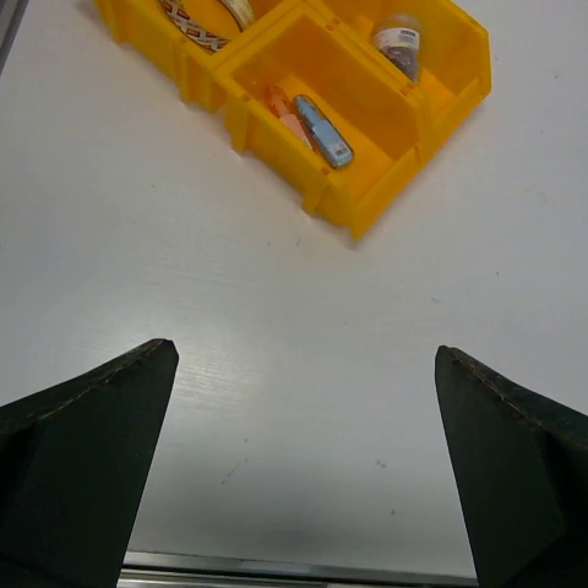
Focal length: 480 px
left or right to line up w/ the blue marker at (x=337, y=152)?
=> Right, as far as I can tell.
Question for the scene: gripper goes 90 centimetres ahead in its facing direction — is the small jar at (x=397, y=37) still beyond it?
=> Nope.
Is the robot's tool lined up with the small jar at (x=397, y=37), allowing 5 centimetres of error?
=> Nope.
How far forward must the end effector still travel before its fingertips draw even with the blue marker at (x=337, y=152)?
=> Something like 32.2 centimetres.
